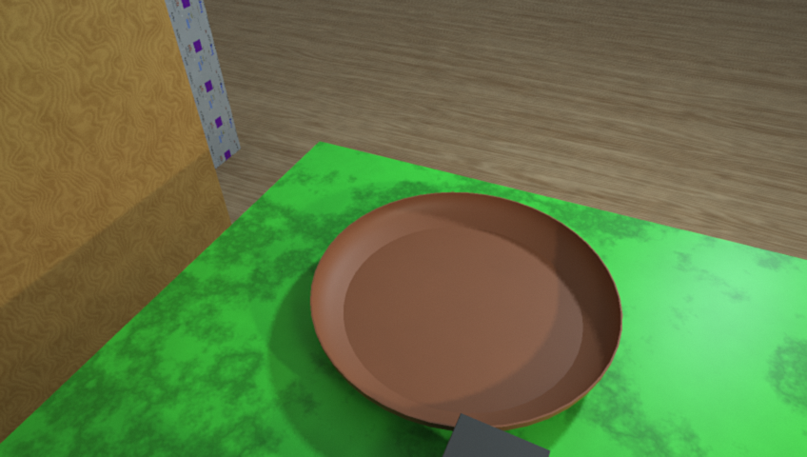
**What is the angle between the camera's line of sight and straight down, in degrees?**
49°

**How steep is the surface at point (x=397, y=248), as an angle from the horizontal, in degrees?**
0°

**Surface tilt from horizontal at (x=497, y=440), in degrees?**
0°

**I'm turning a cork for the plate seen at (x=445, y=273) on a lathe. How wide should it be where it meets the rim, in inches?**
9.9in

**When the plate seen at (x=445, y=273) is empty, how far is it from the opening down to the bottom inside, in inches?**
1.0in

